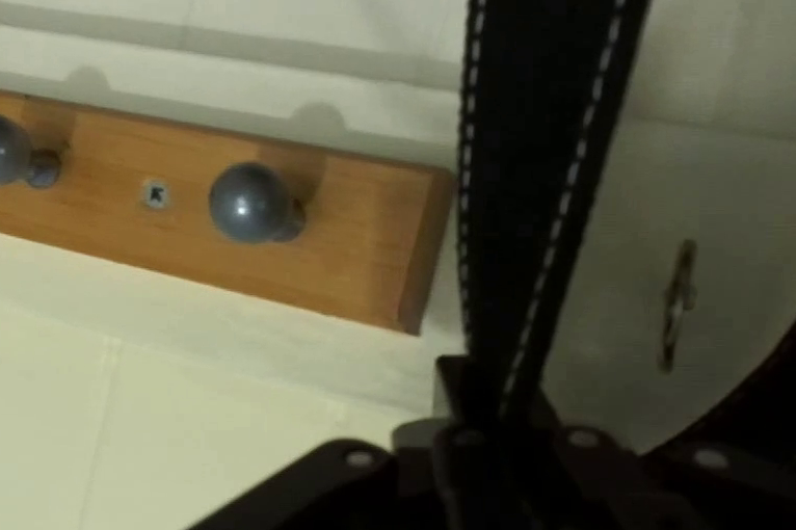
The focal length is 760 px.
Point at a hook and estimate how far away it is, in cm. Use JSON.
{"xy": [677, 307], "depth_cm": 18.4}
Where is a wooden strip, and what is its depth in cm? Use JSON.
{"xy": [115, 188], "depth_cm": 22.3}
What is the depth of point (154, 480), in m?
0.246
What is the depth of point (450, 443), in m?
0.126
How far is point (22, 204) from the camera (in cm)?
23.4
